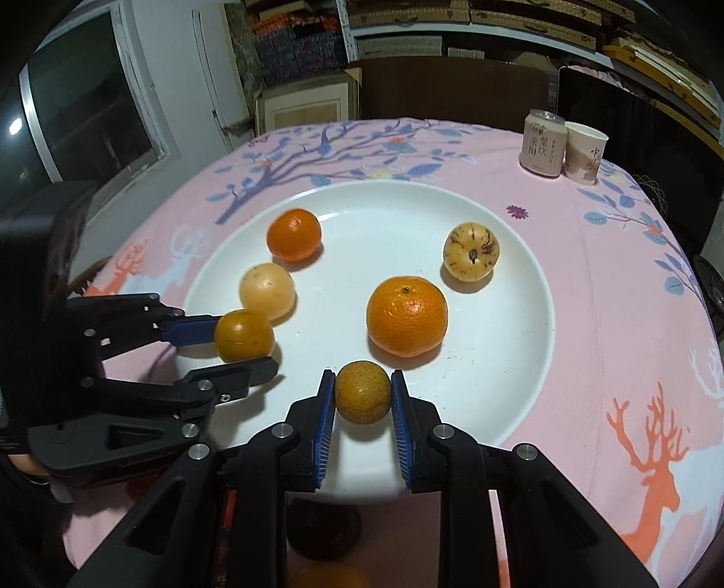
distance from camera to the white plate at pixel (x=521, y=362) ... 137 mm
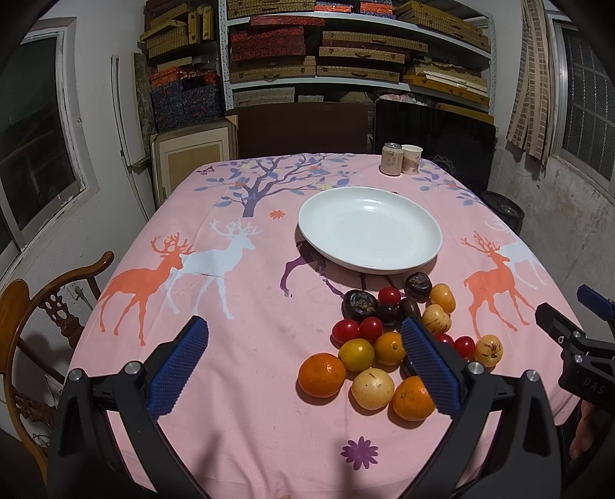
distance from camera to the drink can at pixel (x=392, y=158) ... 616 mm
